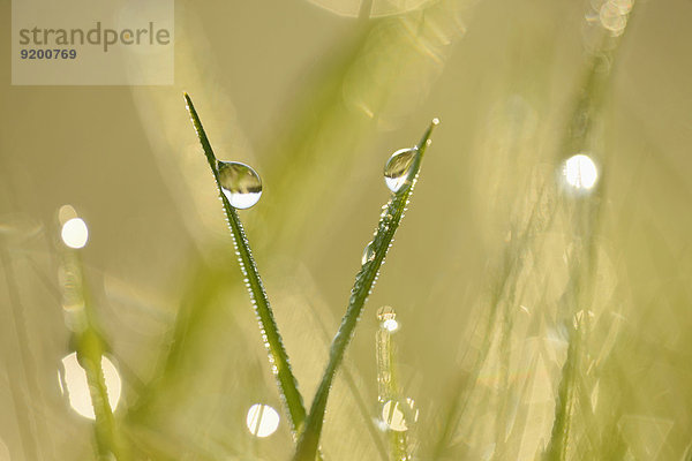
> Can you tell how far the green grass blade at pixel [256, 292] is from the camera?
44 millimeters
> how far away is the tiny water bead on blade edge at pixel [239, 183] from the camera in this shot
59 millimeters
